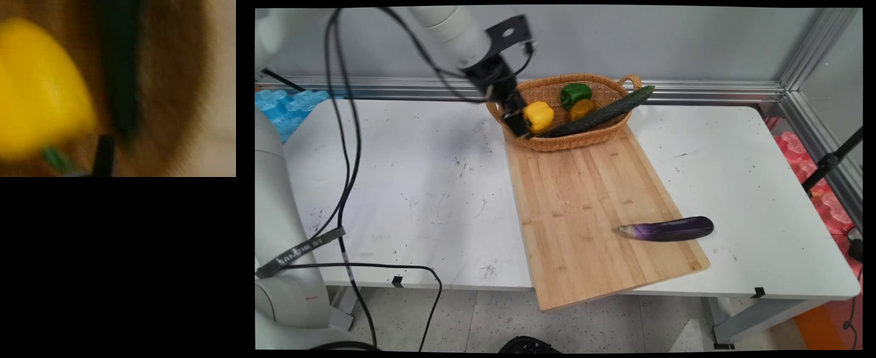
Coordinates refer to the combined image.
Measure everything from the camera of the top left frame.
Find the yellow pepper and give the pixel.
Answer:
(21, 88)

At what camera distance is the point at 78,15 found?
13.14 inches

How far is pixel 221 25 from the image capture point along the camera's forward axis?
35.2 cm

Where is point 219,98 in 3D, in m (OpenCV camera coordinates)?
(0.073, 0.007, 0.351)

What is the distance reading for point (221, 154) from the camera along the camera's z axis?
34.9 centimetres

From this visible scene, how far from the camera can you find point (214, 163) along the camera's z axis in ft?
1.146

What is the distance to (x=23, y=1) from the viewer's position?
34.2 centimetres

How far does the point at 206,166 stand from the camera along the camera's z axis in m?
0.350

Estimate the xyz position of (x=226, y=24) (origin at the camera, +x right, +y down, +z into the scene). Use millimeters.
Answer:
(80, -47, 352)

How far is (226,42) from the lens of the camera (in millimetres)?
351

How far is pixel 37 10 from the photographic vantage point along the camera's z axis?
34.0cm
